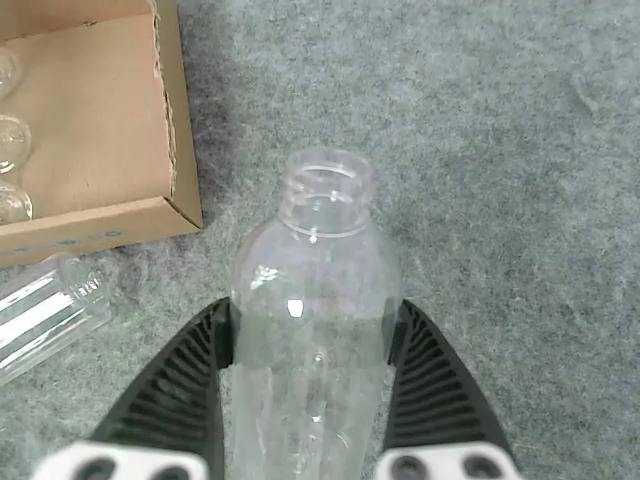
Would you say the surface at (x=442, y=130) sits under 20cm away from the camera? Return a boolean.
false

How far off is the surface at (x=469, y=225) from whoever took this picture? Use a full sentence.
From where the picture was taken, the surface at (x=469, y=225) is about 23.5cm away.

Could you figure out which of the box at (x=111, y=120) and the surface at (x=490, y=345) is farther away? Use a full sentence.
From the camera's viewpoint, the farther of the box at (x=111, y=120) and the surface at (x=490, y=345) is the box at (x=111, y=120).

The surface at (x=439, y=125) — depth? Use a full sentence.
Seen from the camera, the surface at (x=439, y=125) lies at a depth of 24.7cm.

